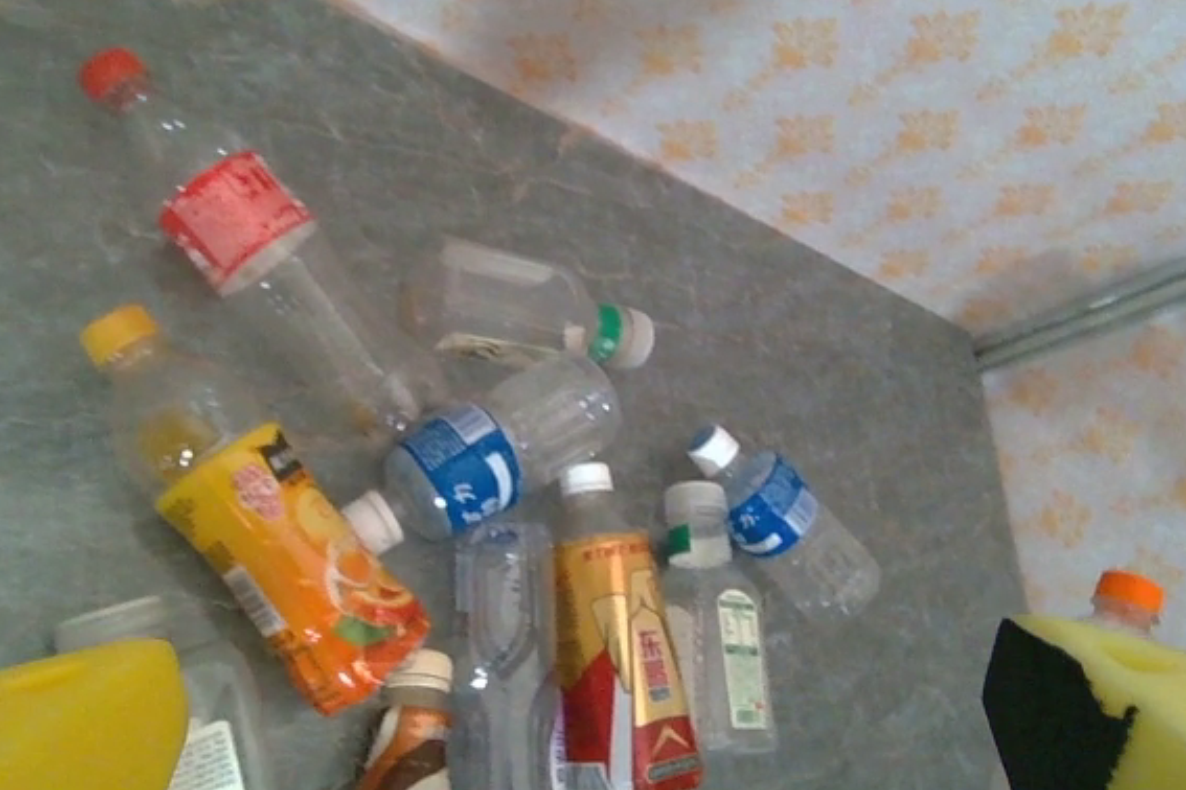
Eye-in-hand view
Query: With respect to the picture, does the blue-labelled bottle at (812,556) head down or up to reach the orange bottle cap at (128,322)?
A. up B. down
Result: A. up
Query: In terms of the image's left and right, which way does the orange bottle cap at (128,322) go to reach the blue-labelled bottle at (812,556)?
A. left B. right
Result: B. right
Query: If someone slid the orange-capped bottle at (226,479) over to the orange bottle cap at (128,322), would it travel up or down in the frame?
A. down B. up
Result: B. up
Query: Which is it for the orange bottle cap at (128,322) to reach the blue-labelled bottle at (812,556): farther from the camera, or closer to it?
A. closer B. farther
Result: B. farther
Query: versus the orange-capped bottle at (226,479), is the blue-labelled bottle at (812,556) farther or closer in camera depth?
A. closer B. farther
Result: B. farther
